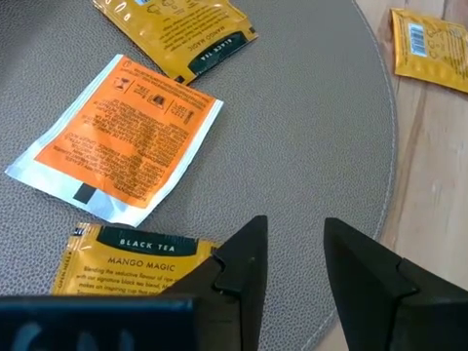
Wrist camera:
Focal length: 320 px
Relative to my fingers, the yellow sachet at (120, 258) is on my left.
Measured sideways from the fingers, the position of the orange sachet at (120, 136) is 8 centimetres left.
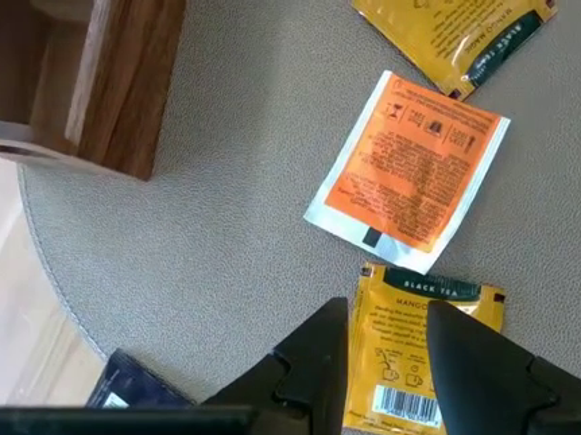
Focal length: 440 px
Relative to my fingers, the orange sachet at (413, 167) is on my right.
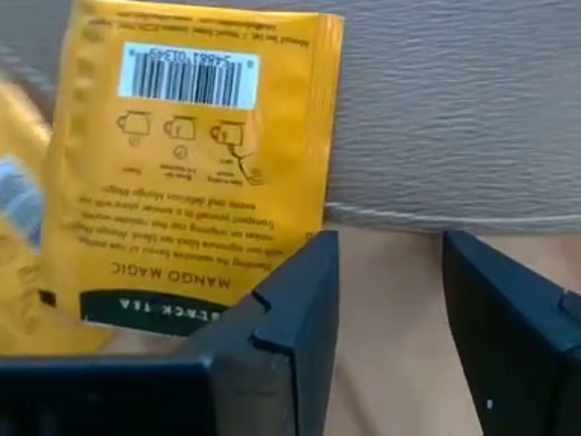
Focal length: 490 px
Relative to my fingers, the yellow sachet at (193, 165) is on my left.
